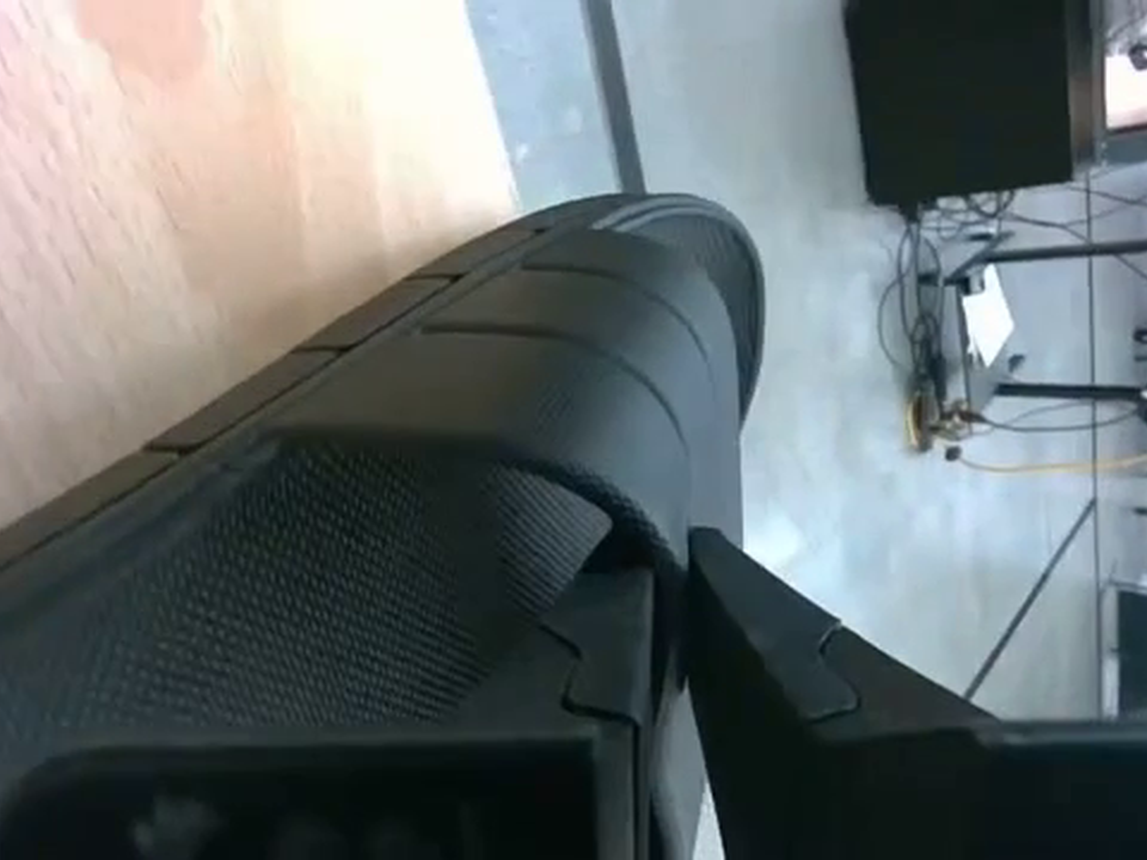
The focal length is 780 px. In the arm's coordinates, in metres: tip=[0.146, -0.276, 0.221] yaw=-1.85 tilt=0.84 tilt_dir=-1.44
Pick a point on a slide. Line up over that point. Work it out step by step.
Slide: pixel (617, 545)
Going straight down, the gripper lands at: (523, 524)
Gap right in the image ≈ -0.016 m (measured in the arm's xy plane; from this camera angle, the point appears right of the landing spot)
Gap up in the image ≈ 0.004 m
Image right, in the arm's axes = (cos(yaw), sin(yaw)) = (cos(-1.85), sin(-1.85)) = (-0.276, -0.961)
Image up, in the arm's axes = (-sin(yaw), cos(yaw)) = (0.961, -0.276)
Move = gap right × image right + gap up × image up = -0.016 × (-0.276, -0.961) + 0.004 × (0.961, -0.276) = (0.008, 0.014) m
Goal = tip + move = (0.146, -0.276) + (0.008, 0.014) = (0.154, -0.262) m
Length of the move = √(0.008² + 0.014²) = 0.016 m
Lined up before the move (within 0.02 m)? 0.016 < 0.02, so yes
